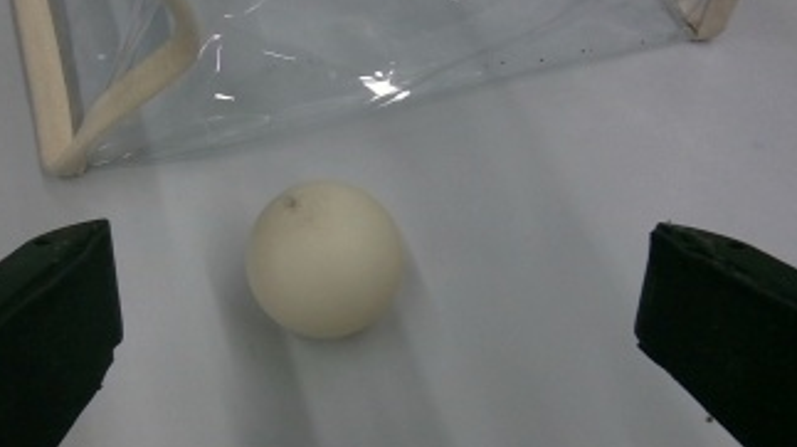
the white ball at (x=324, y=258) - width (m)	0.04
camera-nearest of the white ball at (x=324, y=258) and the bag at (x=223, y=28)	white ball
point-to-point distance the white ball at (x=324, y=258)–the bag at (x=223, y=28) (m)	0.11
